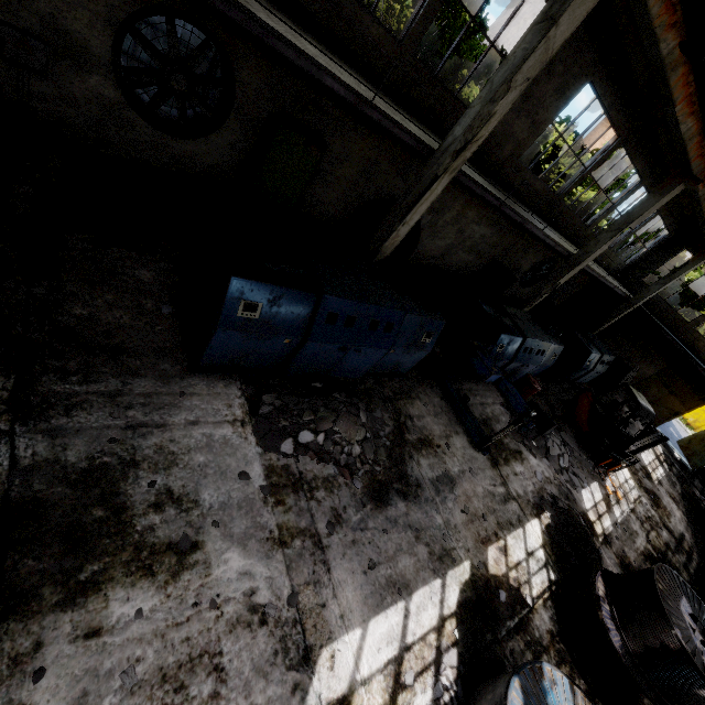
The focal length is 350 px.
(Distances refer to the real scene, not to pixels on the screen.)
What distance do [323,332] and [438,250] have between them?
10.0 metres

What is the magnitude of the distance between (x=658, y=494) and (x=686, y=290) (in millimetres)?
15570

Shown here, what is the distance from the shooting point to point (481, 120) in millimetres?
6914

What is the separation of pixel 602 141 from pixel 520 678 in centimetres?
9079

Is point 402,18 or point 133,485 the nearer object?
point 133,485

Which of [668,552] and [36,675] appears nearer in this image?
[36,675]

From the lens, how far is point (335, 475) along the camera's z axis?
19.5 ft

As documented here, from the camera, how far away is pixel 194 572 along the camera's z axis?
13.2 feet

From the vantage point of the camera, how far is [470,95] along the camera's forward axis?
17.4 metres

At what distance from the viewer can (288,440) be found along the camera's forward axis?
5.84 metres

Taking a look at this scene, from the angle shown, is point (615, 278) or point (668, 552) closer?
point (668, 552)

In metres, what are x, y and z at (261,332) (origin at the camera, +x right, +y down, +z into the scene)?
(-1.42, -0.32, 5.52)

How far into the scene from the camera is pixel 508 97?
668 cm

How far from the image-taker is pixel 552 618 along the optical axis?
22.4ft

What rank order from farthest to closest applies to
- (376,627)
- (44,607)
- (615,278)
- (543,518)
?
(615,278) > (543,518) > (376,627) > (44,607)

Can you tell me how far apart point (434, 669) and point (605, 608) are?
3.89 m

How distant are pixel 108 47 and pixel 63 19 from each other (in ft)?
2.10

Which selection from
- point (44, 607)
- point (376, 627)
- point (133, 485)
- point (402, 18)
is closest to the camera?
point (44, 607)

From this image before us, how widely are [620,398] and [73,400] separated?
1029 inches

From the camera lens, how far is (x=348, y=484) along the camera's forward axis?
6004mm

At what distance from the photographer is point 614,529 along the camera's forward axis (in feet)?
34.6

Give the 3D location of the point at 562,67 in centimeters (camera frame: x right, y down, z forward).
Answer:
(587, -797, 987)

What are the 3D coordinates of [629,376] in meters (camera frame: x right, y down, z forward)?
(14.54, 1.24, 18.50)
